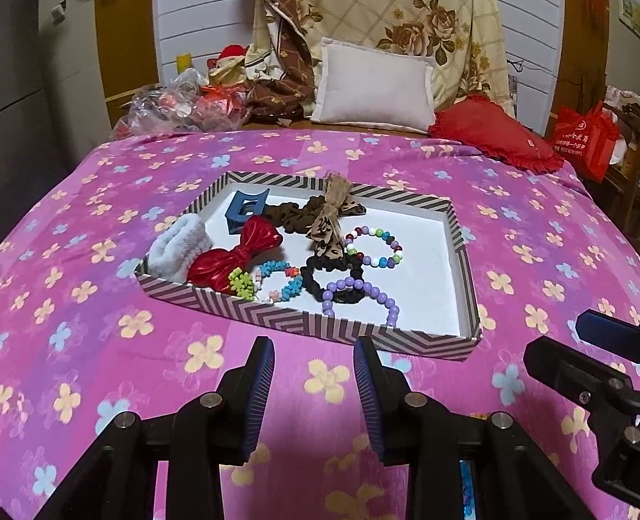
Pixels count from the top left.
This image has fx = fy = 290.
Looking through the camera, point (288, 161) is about 540 mm away.
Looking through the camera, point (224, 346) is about 242 mm away.
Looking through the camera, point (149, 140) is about 684 mm away.
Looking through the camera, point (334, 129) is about 836 mm away.
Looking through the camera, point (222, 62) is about 873 mm away.
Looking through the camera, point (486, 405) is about 198 mm away.
